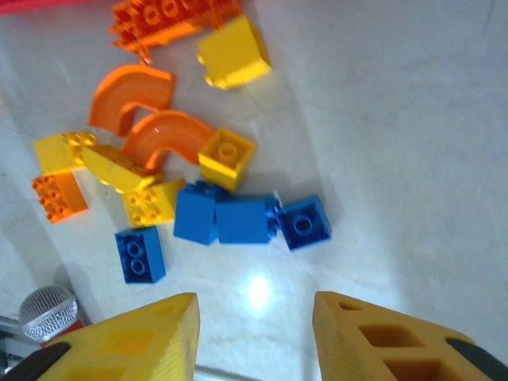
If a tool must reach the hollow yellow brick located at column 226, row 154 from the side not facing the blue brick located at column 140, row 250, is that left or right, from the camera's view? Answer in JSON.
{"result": "right"}

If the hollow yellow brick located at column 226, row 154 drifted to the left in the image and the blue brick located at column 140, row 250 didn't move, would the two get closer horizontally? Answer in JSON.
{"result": "yes"}

